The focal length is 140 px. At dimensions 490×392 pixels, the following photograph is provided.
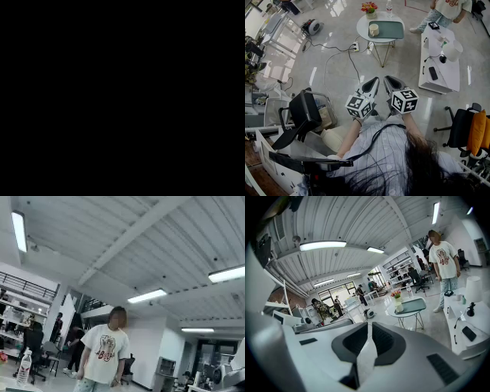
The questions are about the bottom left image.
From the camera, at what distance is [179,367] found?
16.235ft

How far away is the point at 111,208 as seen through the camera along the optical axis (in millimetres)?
2026

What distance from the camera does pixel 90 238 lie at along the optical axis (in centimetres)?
269.7

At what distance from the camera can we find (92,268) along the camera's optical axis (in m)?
3.487

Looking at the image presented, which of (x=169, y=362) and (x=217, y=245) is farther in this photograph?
(x=169, y=362)

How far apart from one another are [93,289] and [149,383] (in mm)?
3717

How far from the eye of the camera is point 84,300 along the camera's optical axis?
5.595 meters

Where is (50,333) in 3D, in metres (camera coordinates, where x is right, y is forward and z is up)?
(-1.998, 3.546, -1.054)

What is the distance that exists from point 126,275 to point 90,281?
1.268 metres

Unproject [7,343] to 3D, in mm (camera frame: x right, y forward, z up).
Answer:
(-3228, 3055, -1240)

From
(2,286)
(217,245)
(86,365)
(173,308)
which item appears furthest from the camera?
(173,308)

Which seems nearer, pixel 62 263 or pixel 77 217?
pixel 77 217

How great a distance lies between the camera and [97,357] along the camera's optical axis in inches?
52.93

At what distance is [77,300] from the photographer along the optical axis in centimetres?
551.2

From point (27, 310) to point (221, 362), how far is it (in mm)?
6881

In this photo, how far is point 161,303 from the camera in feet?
13.750

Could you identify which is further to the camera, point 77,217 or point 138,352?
point 138,352

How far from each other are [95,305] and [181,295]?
3.117m

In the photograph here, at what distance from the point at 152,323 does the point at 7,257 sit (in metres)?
5.368

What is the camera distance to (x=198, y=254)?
239.4cm

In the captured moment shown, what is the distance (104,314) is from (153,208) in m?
3.960

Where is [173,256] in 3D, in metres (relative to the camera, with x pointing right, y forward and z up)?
(0.917, 2.625, 0.696)

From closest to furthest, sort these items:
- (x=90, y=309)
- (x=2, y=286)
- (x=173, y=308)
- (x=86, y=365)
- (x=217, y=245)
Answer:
(x=86, y=365) → (x=217, y=245) → (x=2, y=286) → (x=173, y=308) → (x=90, y=309)
